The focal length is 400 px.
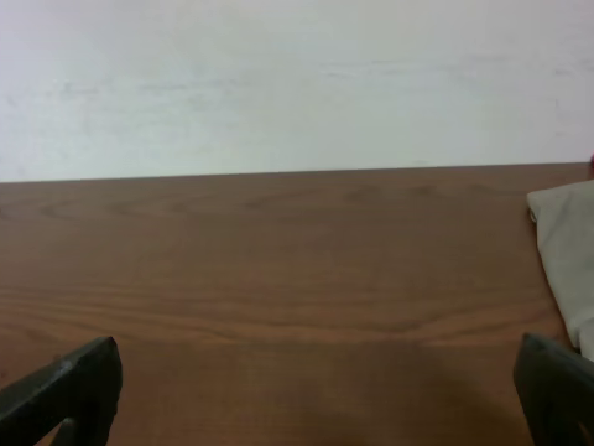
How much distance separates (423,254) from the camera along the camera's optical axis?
402mm

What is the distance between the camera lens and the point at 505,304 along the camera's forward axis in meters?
0.33

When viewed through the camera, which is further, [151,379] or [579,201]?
[579,201]

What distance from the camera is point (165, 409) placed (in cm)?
28.5

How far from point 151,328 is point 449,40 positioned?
0.46 metres

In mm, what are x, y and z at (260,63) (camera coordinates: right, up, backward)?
(-47, 209, -528)

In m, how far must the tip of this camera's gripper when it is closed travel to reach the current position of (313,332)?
0.24

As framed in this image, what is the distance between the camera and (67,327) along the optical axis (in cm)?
36.8

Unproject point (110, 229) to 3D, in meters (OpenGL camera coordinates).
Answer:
(-0.234, -0.009, -0.514)

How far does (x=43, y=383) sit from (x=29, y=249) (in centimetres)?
49.8

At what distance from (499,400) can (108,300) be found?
13.63 inches

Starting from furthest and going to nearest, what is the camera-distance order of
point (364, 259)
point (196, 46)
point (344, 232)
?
1. point (196, 46)
2. point (344, 232)
3. point (364, 259)

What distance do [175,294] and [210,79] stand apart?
305 mm

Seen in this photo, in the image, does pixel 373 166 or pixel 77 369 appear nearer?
pixel 77 369

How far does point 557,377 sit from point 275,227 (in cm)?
41.1

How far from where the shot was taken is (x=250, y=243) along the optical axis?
453 mm

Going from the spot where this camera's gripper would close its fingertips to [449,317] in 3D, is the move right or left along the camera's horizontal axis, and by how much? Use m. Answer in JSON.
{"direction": "right", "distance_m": 0.123}

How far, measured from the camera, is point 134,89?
1.873ft

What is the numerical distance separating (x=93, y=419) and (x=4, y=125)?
702 millimetres

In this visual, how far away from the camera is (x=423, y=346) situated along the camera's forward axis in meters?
0.30

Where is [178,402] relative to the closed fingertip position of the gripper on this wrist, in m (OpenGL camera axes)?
(-0.088, -0.093, -0.193)

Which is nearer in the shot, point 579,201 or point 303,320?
point 303,320

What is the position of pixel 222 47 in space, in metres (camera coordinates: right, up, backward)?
(-0.097, 0.228, -0.525)

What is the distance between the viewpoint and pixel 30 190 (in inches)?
25.50

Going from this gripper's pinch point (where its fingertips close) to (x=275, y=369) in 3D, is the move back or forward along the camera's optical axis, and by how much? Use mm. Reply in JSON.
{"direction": "forward", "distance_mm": 208}

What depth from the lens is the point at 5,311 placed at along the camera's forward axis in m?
0.40

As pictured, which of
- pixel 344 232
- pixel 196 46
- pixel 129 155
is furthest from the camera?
pixel 129 155
